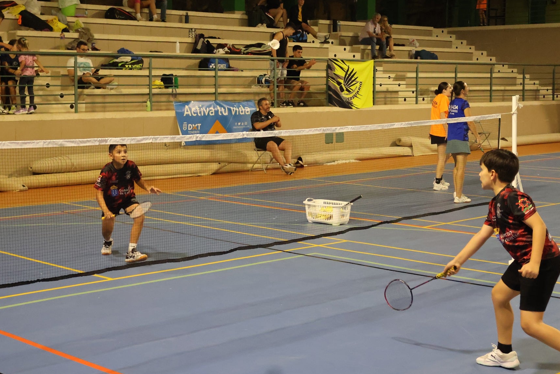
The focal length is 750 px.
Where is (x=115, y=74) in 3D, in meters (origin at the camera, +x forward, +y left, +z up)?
(16.97, 3.74, 2.56)

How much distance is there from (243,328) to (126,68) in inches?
483

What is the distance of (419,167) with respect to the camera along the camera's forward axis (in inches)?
691

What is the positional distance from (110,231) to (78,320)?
2.41 meters

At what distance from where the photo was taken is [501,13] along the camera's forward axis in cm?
3759

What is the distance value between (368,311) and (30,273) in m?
3.55

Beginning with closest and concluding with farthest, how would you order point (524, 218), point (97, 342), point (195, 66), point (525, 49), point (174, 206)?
point (524, 218)
point (97, 342)
point (174, 206)
point (195, 66)
point (525, 49)

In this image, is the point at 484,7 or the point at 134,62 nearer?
the point at 134,62

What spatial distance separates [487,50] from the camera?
30.7m

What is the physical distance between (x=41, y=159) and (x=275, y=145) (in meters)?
4.93

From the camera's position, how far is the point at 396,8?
33.7m

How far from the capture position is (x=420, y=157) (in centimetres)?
1994

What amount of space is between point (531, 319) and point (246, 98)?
48.9ft

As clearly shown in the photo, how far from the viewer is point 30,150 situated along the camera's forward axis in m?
14.5

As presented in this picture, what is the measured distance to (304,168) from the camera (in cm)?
1751

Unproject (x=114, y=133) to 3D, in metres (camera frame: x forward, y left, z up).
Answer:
(15.67, 3.47, 1.12)

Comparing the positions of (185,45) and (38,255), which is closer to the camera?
(38,255)

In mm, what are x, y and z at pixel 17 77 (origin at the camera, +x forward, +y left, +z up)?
(15070, 5317, 2218)

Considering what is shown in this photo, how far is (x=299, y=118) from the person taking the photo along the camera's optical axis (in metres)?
18.8

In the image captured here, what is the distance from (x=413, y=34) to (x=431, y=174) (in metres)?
14.9

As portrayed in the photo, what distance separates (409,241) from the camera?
9271mm

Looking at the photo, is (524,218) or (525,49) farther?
(525,49)

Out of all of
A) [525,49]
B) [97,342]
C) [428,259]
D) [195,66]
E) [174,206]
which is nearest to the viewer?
[97,342]
